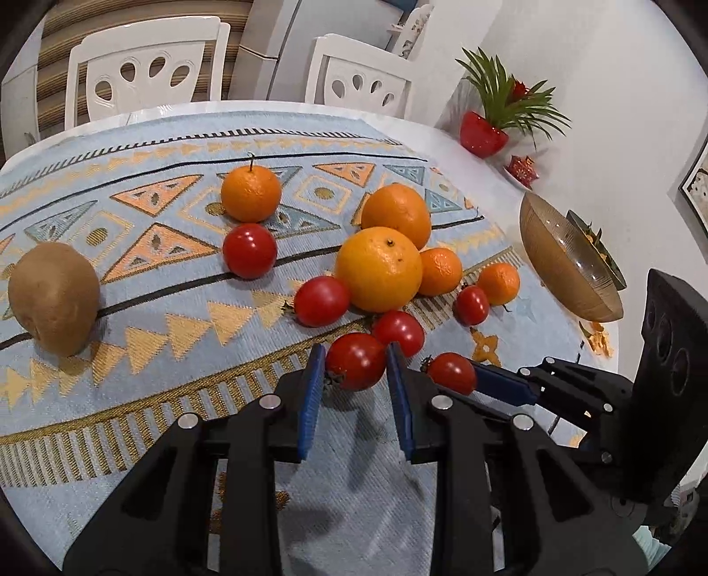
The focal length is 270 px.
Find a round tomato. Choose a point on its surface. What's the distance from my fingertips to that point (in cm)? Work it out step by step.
Where the fingertips would meet: at (353, 355), depth ~ 13.1 cm
Round tomato: at (355, 360), depth ~ 11.5 cm
Ahead = object depth - fingertip depth = 11.5 - 13.1 = -1.6 cm
Right of the fingertips ~ 0.1 cm
Down from the fingertips ~ -0.2 cm
Total distance = sqrt(ahead**2 + right**2 + down**2) = sqrt((-1.6)**2 + 0.1**2 + (-0.2)**2) = 1.6 cm
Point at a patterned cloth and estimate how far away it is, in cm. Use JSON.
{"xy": [182, 336], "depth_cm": 12.4}
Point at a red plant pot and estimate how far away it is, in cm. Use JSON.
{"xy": [480, 137], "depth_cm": 64.7}
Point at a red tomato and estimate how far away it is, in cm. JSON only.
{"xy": [249, 248], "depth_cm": 14.5}
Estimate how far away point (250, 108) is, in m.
0.36
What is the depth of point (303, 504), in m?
0.10
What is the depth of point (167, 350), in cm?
11.6
